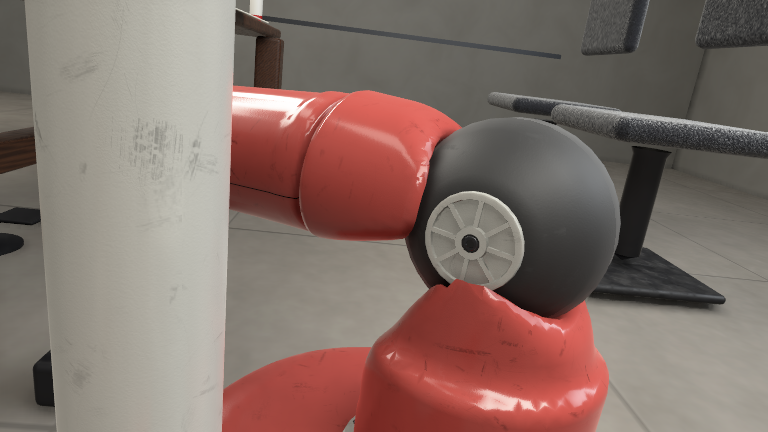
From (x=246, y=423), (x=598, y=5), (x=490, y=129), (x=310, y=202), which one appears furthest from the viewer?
(x=598, y=5)

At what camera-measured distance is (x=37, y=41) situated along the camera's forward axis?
4.76 inches

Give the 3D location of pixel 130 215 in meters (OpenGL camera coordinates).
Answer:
(-0.065, 0.000, -0.130)

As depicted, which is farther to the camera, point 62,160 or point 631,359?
point 631,359

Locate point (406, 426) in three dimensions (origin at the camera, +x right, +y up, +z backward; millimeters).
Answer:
(12, -109, -261)

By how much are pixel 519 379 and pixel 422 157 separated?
121 mm

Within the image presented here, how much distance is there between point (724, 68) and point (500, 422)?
17.089ft

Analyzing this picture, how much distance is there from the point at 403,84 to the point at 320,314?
367.1 cm

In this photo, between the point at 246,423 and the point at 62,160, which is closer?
the point at 62,160

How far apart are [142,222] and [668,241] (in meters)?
2.51

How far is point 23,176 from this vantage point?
201.3 centimetres

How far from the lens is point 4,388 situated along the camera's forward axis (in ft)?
2.73

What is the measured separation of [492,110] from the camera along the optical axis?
467.0 cm

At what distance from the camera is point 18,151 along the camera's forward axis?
4.747ft

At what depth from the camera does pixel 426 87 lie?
458.6 cm

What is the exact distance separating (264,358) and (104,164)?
3.093ft

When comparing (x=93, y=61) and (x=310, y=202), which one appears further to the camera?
(x=310, y=202)

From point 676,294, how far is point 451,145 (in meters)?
1.52

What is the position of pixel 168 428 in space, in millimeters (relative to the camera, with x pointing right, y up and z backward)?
(-66, -65, -153)

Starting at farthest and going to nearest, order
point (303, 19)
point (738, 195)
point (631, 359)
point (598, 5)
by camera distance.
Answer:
point (303, 19) > point (738, 195) > point (598, 5) > point (631, 359)

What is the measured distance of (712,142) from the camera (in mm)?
1339

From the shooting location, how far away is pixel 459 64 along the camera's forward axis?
4541mm

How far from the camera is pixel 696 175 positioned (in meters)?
4.56
